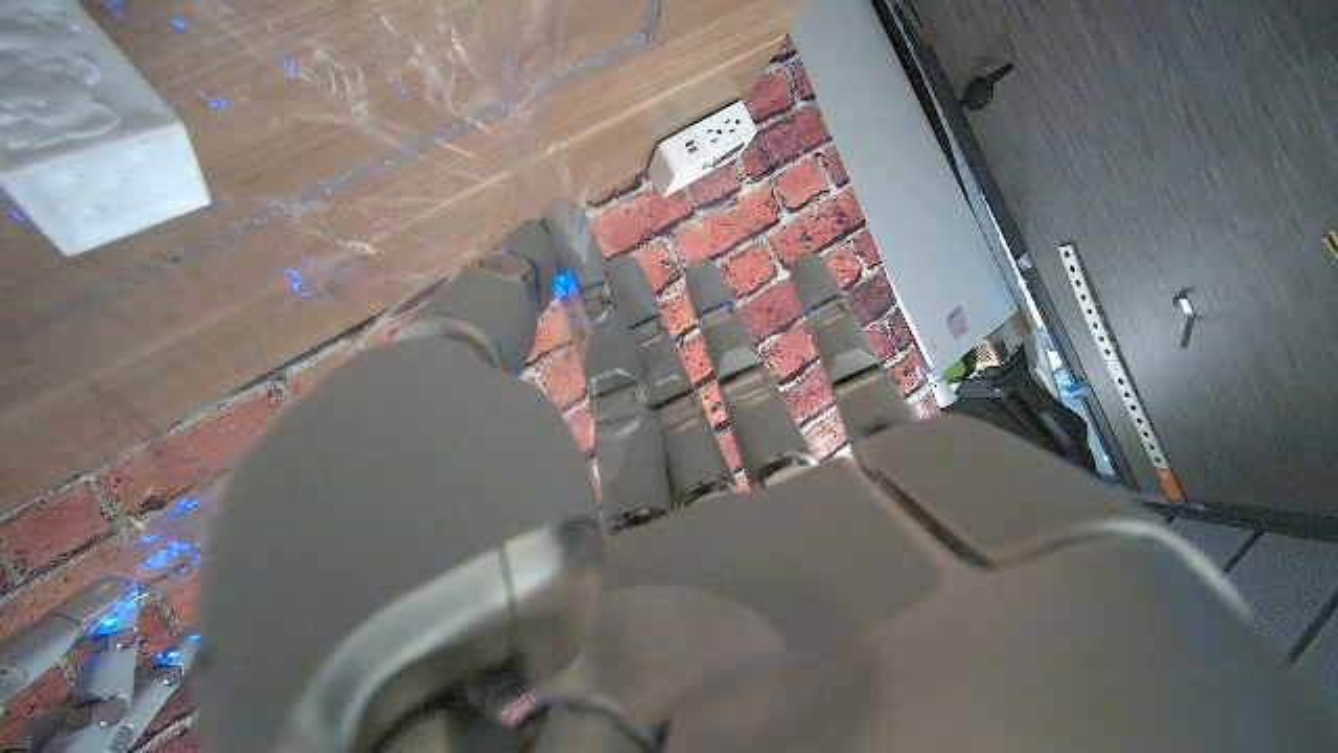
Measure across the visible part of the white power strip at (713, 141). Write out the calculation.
Real size: about 15.4 cm
Opposite edges: (650, 175), (754, 121)
Apparent size = sqrt((754 - 650)^2 + (175 - 121)^2) = 117 px
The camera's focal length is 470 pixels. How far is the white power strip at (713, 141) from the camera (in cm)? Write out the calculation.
Depth = focal length * real size / apparent size = 470 * 15.4 / 117 = 61.9 cm
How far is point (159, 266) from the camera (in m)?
0.310
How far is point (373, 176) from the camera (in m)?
0.349
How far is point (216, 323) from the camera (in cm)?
40.3
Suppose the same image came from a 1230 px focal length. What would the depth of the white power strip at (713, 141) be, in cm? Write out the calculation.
Depth = focal length * real size / apparent size = 1230 * 15.4 / 117 = 161.9 cm
